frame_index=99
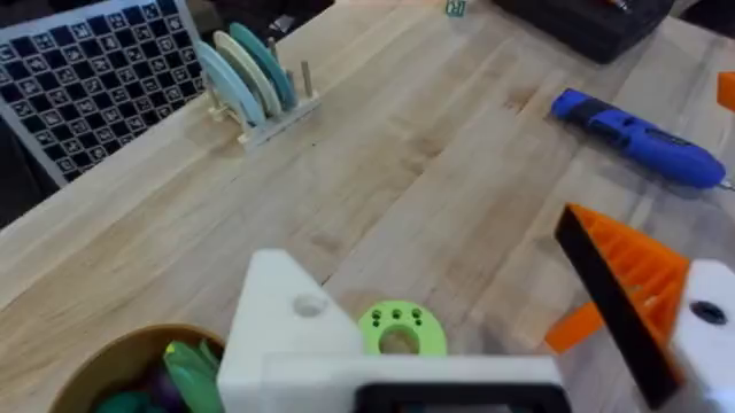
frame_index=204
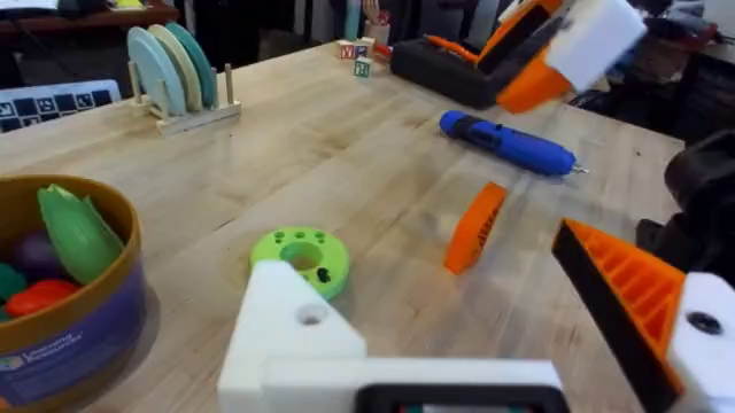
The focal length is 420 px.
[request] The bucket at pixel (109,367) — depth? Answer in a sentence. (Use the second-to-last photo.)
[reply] In camera coordinates, the bucket at pixel (109,367) has a depth of 0.312 m.
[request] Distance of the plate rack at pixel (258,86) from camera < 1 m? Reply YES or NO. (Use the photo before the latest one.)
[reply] YES.
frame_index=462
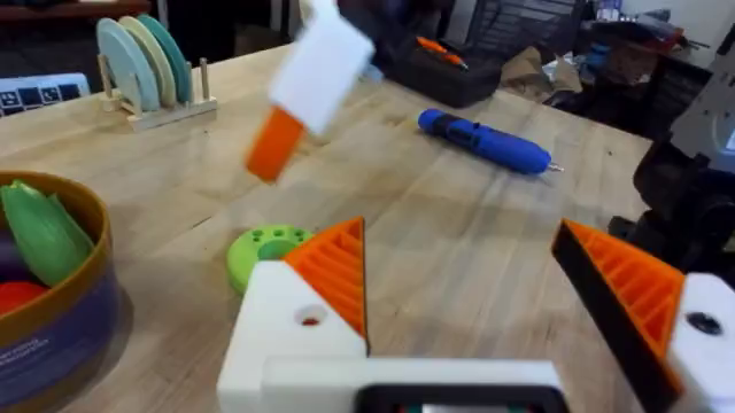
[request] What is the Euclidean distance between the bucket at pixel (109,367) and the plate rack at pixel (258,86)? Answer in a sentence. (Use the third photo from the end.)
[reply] The direct distance between the bucket at pixel (109,367) and the plate rack at pixel (258,86) works out to 0.342 m.
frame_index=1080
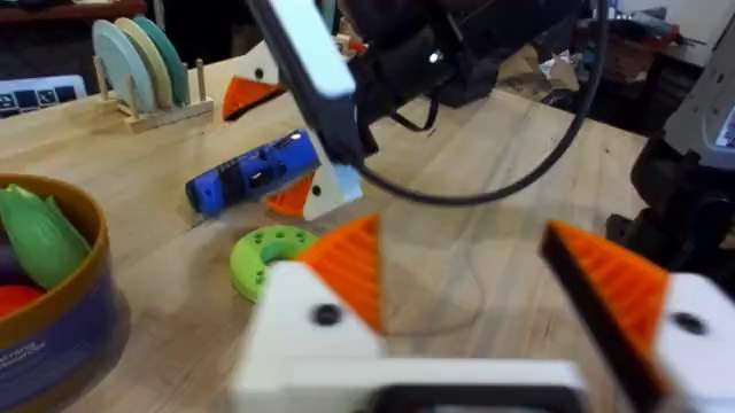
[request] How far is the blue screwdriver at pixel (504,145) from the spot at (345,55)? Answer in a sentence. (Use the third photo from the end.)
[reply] Taking depth into account, the blue screwdriver at pixel (504,145) and the spot at (345,55) are 0.455 m apart.
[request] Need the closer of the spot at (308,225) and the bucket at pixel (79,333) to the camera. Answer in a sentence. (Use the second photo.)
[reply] Comparing the spot at (308,225) and the bucket at pixel (79,333), the smaller distance from the camera belongs to the bucket at pixel (79,333).
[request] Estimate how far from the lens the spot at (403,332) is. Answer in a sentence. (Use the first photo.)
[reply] The z-distance from the camera to the spot at (403,332) is 0.404 m.
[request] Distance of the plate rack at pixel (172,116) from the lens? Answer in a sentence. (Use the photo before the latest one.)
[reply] Seen from the camera, the plate rack at pixel (172,116) lies at a depth of 0.562 m.
